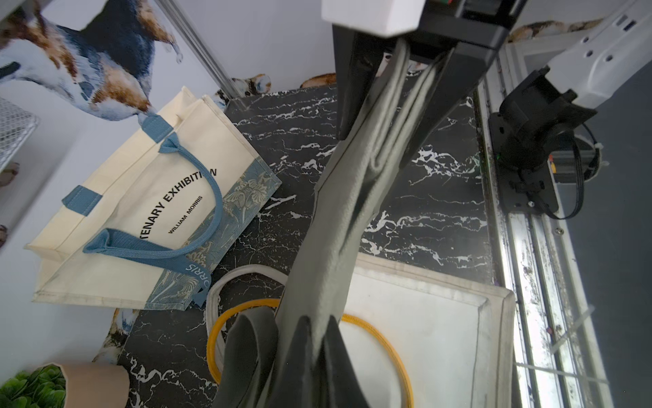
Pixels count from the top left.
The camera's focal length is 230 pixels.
> Is the canvas bag at pixel (148, 196) on the left or right of the gripper as seen in the photo?
To reach the canvas bag at pixel (148, 196), the hand has to go left.
> Along the gripper's pointing direction, how far is the fingertip plane from the canvas bag at pixel (148, 196)? No need to be exact.
The canvas bag at pixel (148, 196) lies ahead of the gripper tips, along the gripper axis, by 257 mm.
